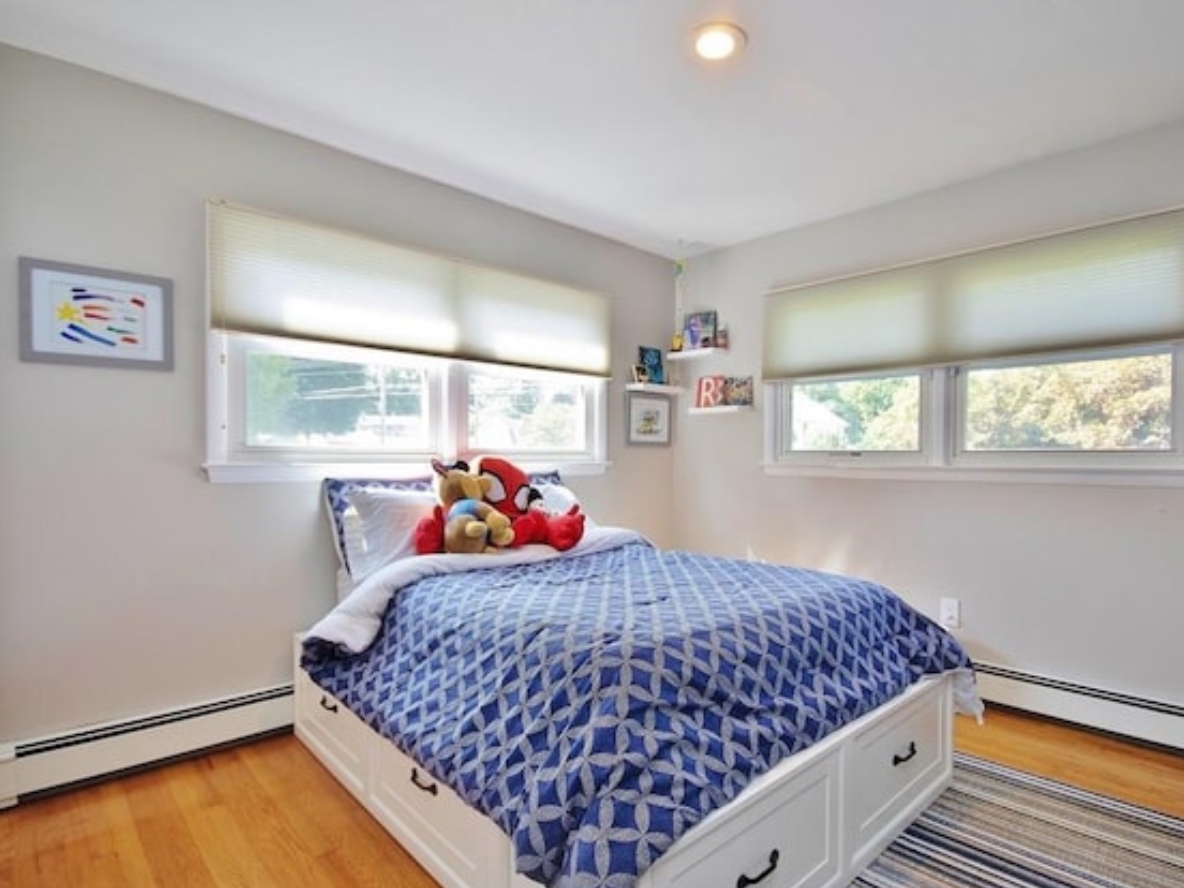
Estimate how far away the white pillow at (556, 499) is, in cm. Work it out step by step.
Endpoints: (539, 502), (579, 502)
Actual size: about 17.4 cm
Size in pixels = 579 - 539 = 40 px
Focal length: about 660 px
Distance = focal length * actual size / size in pixels = 660 * 17.4 / 40 = 287.1 cm
